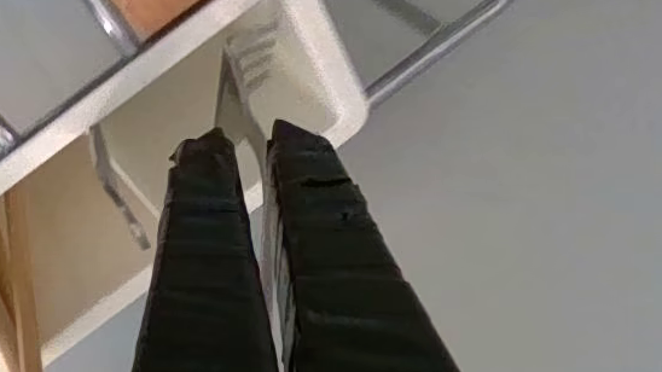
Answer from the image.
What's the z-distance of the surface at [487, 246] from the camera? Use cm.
25.7

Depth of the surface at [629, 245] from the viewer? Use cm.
24.2

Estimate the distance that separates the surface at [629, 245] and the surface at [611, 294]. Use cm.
1.6

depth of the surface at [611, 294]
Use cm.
23.5

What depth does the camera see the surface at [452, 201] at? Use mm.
272

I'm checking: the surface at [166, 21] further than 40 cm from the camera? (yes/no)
no

